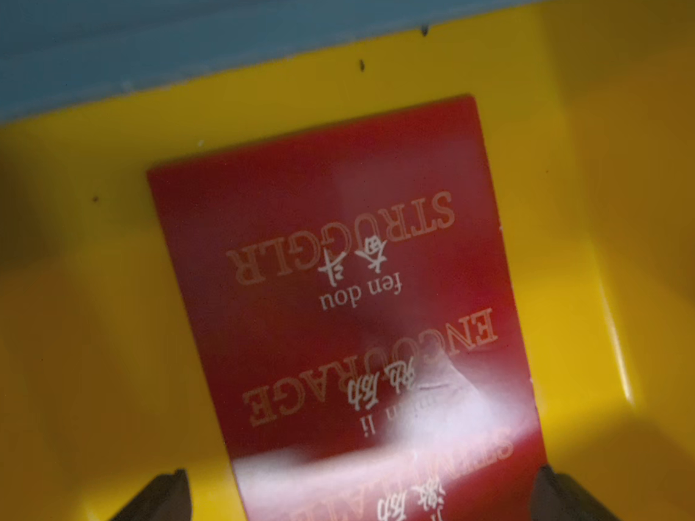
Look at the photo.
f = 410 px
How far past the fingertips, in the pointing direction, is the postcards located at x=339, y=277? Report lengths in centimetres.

4.5 centimetres.

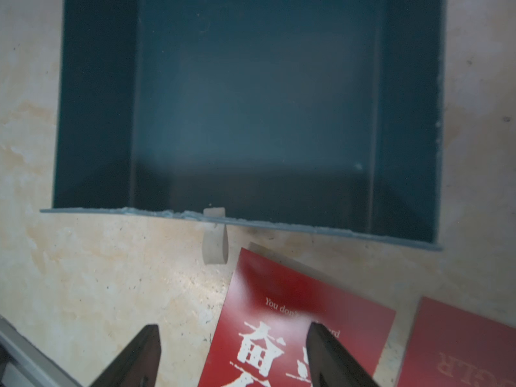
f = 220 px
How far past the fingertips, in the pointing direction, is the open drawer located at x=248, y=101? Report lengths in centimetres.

10.2 centimetres.

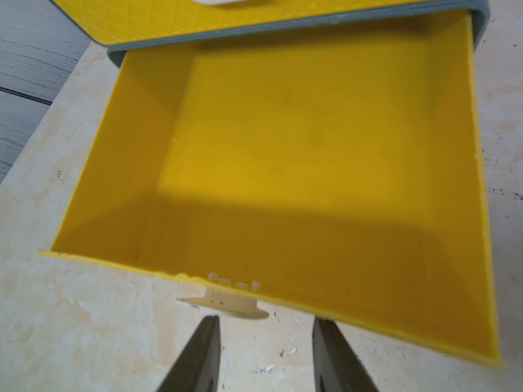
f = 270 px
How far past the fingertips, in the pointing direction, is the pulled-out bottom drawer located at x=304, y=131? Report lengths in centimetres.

8.2 centimetres.

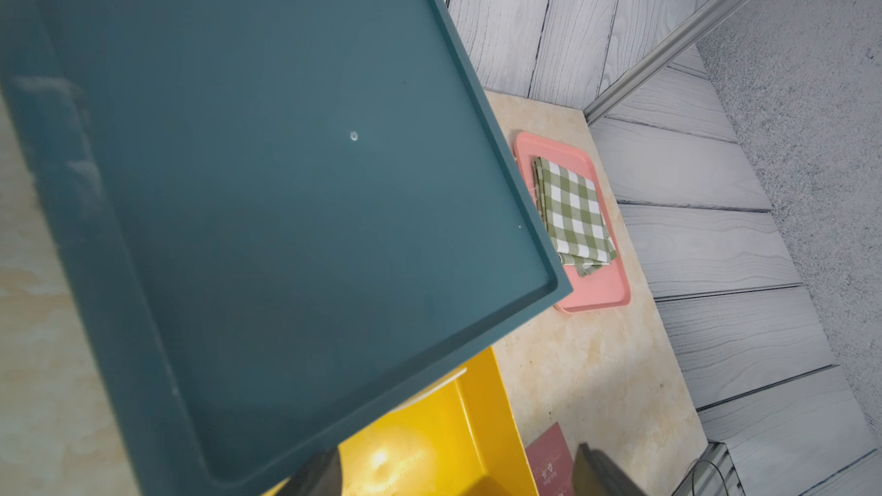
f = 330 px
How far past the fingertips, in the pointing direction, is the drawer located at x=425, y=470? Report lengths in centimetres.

12.0 centimetres.

